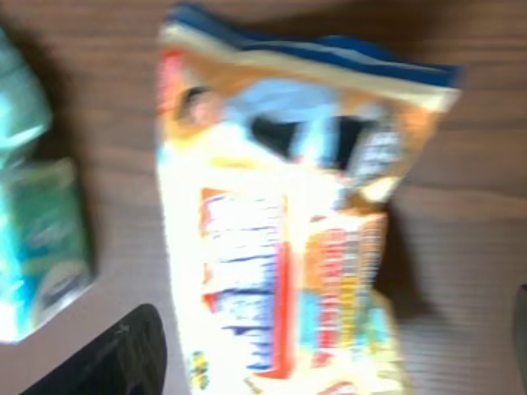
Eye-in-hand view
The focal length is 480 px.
If the camera image were flipped horizontally, on which side of the snack packet @ (297, 118) would the teal packet @ (27, 267) appear, left or right?
A) right B) left
A
To widen the gap between the snack packet @ (297, 118) and the teal packet @ (27, 267), which way in the picture should the snack packet @ (297, 118) be slid, left or right?
A) right B) left
A
